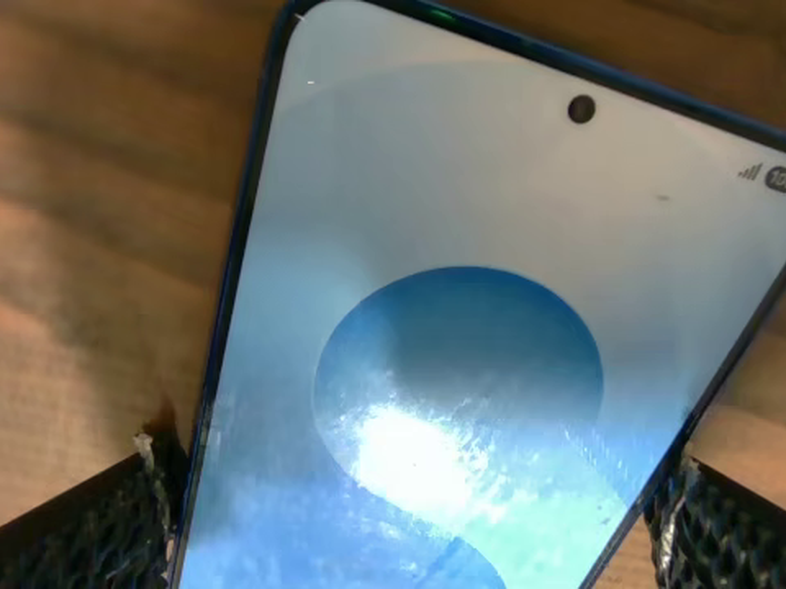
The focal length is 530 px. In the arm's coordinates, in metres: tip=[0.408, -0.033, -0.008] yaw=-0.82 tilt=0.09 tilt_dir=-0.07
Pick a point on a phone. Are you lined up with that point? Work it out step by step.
Phone: at (528, 229)
Spot straight below the gripper: (411, 483)
Offset right in the image ≈ 0.016 m
Offset up in the image ≈ 0.048 m
Image right, in the arm's axes = (cos(yaw), sin(yaw)) = (cos(-0.82), sin(-0.82)) = (0.682, -0.731)
Image up, in the arm's axes = (-sin(yaw), cos(yaw)) = (0.731, 0.682)
Move = offset right × image right + offset up × image up = 0.016 × (0.682, -0.731) + 0.048 × (0.731, 0.682) = (0.046, 0.021) m
New position = tip + move = (0.408, -0.033) + (0.046, 0.021) = (0.454, -0.012) m
Length of the move = √(0.046² + 0.021²) = 0.051 m
Lined up (within 0.02 m)? 0.051 ≥ 0.02, so no
